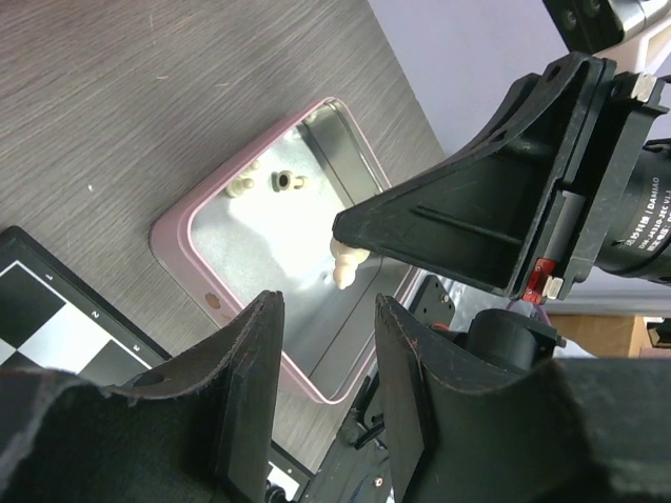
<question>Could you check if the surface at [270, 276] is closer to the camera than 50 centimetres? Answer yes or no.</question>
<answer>yes</answer>
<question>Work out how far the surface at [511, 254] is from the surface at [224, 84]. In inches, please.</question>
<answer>10.2 inches</answer>
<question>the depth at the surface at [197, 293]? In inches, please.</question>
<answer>11.1 inches</answer>
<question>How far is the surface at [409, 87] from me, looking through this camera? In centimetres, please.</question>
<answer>51.0 centimetres</answer>
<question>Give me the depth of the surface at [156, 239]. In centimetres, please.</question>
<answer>26.9 centimetres</answer>
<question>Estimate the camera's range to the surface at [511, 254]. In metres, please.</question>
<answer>0.173 metres</answer>
